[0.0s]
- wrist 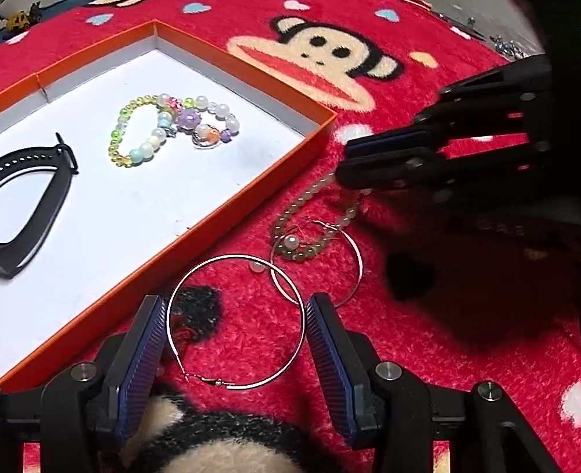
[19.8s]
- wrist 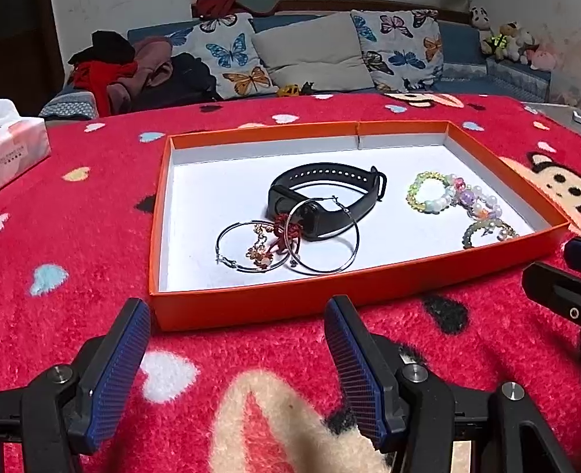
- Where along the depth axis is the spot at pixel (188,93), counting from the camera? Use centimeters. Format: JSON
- {"result_cm": 131.2}
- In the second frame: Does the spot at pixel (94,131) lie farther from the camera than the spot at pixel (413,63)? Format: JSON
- {"result": false}
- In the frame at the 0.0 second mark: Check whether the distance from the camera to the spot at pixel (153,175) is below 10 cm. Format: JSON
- {"result": false}
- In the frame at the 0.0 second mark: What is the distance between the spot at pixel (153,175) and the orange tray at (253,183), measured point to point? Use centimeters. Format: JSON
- {"result_cm": 7.1}
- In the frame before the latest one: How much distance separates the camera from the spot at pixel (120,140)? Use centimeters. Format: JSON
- {"result_cm": 20.8}
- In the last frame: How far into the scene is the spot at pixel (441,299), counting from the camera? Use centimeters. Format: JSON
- {"result_cm": 20.7}
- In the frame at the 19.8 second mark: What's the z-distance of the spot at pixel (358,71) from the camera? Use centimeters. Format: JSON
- {"result_cm": 174.7}
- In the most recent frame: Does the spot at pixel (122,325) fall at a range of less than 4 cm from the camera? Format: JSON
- {"result": false}
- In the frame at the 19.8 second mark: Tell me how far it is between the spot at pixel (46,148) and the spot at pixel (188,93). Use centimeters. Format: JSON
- {"result_cm": 107.7}
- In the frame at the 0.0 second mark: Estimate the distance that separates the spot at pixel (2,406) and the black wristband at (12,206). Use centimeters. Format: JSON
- {"result_cm": 16.1}
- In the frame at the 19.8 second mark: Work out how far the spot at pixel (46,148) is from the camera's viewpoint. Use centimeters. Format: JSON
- {"result_cm": 34.8}
